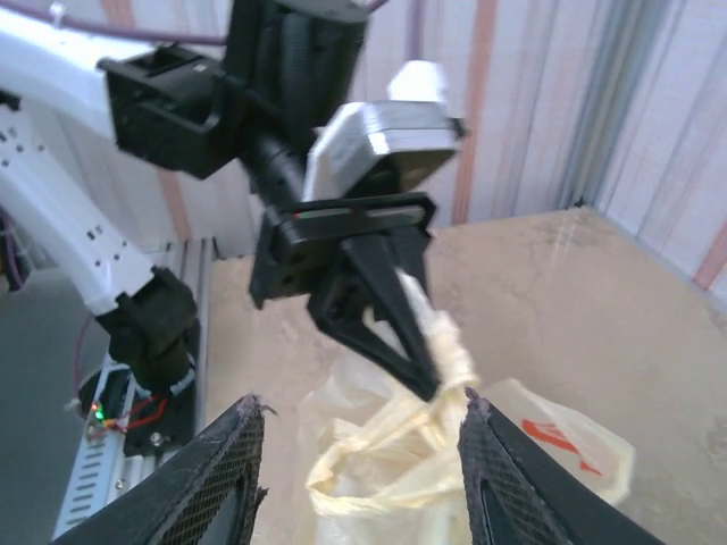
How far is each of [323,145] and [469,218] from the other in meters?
0.756

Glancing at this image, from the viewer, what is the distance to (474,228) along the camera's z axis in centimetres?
81.1

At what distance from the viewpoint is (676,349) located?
0.574 metres

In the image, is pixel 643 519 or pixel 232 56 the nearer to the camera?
pixel 232 56

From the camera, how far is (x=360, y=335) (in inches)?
9.14

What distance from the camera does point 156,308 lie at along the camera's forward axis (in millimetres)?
449

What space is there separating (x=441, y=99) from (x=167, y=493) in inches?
7.19

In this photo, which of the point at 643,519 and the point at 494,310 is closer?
the point at 643,519

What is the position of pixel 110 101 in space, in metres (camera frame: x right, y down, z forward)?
(-0.156, -0.105, 0.277)

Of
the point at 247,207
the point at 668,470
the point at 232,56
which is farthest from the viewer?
the point at 247,207

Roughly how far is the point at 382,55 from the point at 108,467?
25.67 inches

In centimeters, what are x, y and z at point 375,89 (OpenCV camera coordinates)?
(2.3, -29.0, 71.6)

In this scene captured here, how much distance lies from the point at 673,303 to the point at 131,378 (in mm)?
746

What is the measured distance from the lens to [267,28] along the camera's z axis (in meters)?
0.226

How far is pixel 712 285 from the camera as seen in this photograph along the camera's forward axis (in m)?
0.676

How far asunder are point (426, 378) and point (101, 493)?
1.341 ft

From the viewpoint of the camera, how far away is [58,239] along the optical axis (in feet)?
1.308

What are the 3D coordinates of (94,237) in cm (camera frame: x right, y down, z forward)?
(-24.7, -3.0, 41.3)

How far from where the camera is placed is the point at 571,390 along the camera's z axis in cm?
52.5

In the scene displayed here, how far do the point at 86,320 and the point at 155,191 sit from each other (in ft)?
0.763

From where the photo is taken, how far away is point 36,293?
683 millimetres

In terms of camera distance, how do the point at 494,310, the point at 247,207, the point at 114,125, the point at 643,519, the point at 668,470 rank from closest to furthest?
the point at 114,125 → the point at 643,519 → the point at 668,470 → the point at 494,310 → the point at 247,207
